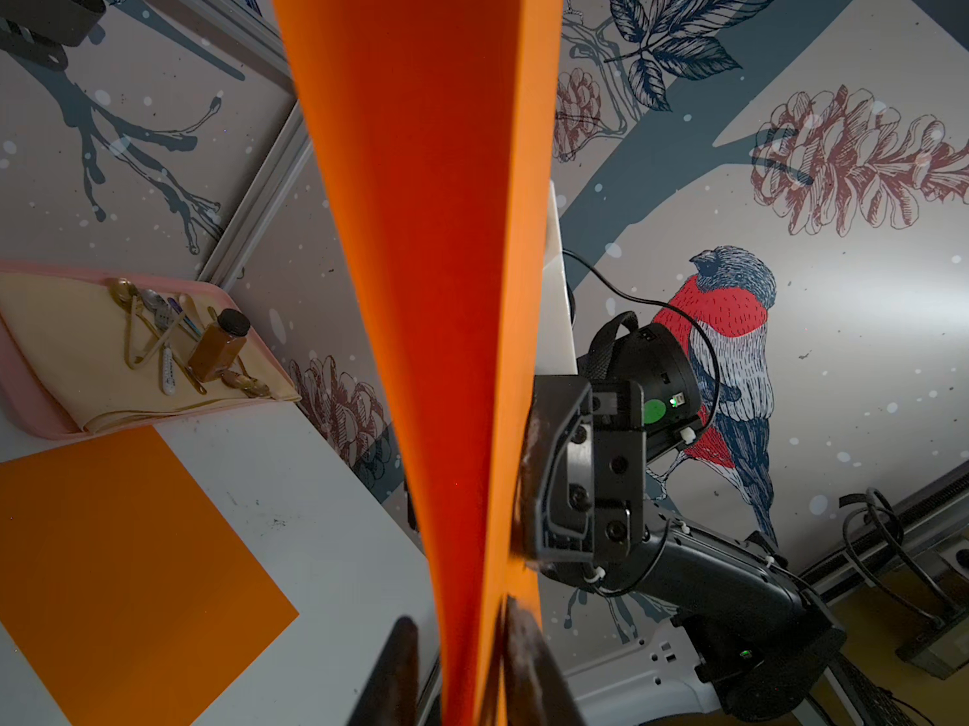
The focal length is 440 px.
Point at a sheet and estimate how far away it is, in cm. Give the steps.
Position in the image: (109, 581)
Opposite edges: (36, 454), (210, 704)
Apparent size = sqrt((210 - 36)^2 + (704 - 454)^2) = 305 px
Actual size: about 29.2 cm
Depth = focal length * actual size / apparent size = 440 * 29.2 / 305 = 42.1 cm
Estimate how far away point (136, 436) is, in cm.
53.6
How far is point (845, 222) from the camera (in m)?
0.550
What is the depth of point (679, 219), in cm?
60.6
